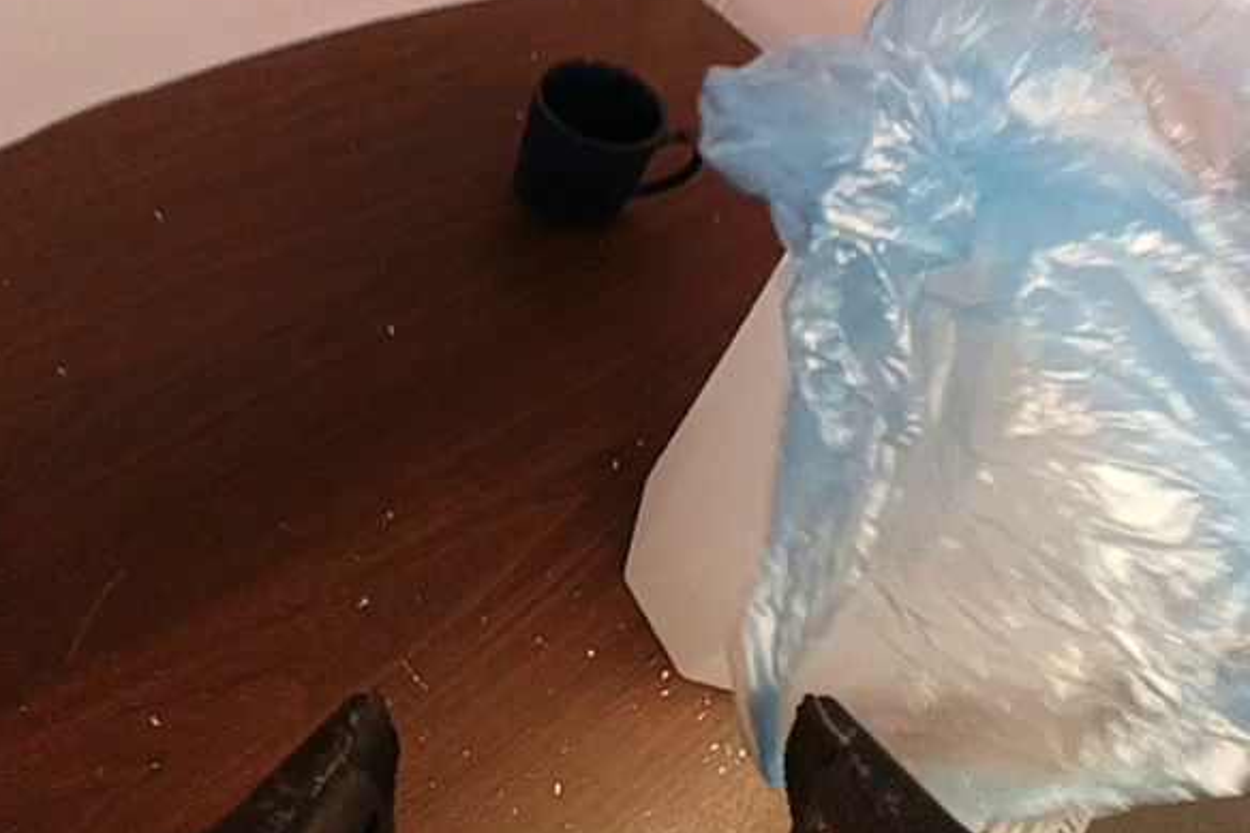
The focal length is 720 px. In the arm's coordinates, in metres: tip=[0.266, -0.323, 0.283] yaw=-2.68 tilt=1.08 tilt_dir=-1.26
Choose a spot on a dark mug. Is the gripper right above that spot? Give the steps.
Dark mug: at (581, 148)
Where the gripper would land: (440, 792)
Offset right in the picture ≈ 0.036 m
Offset up in the picture ≈ 0.345 m
Picture right, in the arm's axes = (cos(yaw), sin(yaw)) = (cos(-2.68), sin(-2.68)) = (-0.895, -0.445)
Picture up, in the arm's axes = (-sin(yaw), cos(yaw)) = (0.445, -0.895)
Move = offset right × picture right + offset up × picture up = 0.036 × (-0.895, -0.445) + 0.345 × (0.445, -0.895) = (0.121, -0.325) m
Goal = tip + move = (0.266, -0.323) + (0.121, -0.325) = (0.387, -0.648) m
Length of the move = √(0.121² + (-0.325)²) = 0.347 m
Lined up (within 0.02 m)? 0.347 ≥ 0.02, so no
